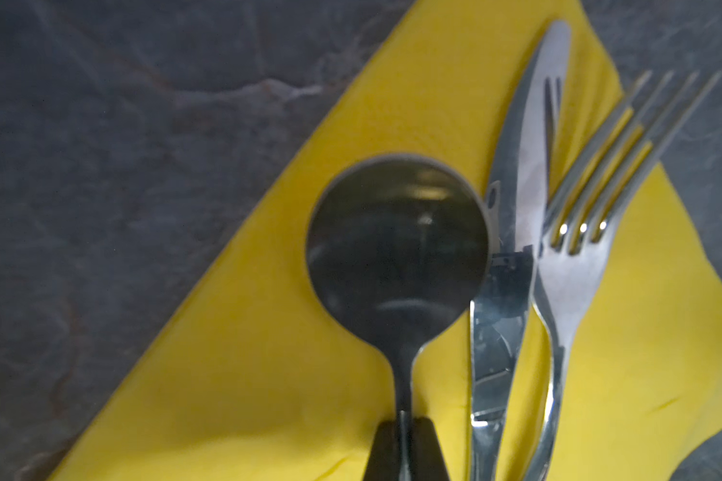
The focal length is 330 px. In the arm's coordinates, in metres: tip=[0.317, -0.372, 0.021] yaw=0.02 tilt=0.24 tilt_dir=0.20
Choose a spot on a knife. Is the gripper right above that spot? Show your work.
Knife: pixel (520, 196)
Spot straight below the gripper: (392, 437)
Offset right in the picture ≈ 0.028 m
Offset up in the picture ≈ 0.066 m
Picture right, in the arm's axes = (cos(yaw), sin(yaw)) = (cos(0.02), sin(0.02)) = (1.000, 0.020)
Picture up, in the arm's axes = (-sin(yaw), cos(yaw)) = (-0.020, 1.000)
Move = offset right × picture right + offset up × picture up = 0.028 × (1.000, 0.020) + 0.066 × (-0.020, 1.000) = (0.027, 0.067) m
Goal = tip + move = (0.317, -0.372) + (0.027, 0.067) = (0.344, -0.305) m
Length of the move = √(0.027² + 0.067²) = 0.072 m
Lined up (within 0.02 m)? 0.072 ≥ 0.02, so no
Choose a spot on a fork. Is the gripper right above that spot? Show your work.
Fork: pixel (576, 271)
Spot straight below the gripper: (392, 437)
Offset right in the picture ≈ 0.048 m
Offset up in the picture ≈ 0.047 m
Picture right, in the arm's axes = (cos(yaw), sin(yaw)) = (cos(0.02), sin(0.02)) = (1.000, 0.020)
Picture up, in the arm's axes = (-sin(yaw), cos(yaw)) = (-0.020, 1.000)
Move = offset right × picture right + offset up × picture up = 0.048 × (1.000, 0.020) + 0.047 × (-0.020, 1.000) = (0.047, 0.048) m
Goal = tip + move = (0.317, -0.372) + (0.047, 0.048) = (0.364, -0.324) m
Length of the move = √(0.047² + 0.048²) = 0.067 m
Lined up (within 0.02 m)? 0.067 ≥ 0.02, so no
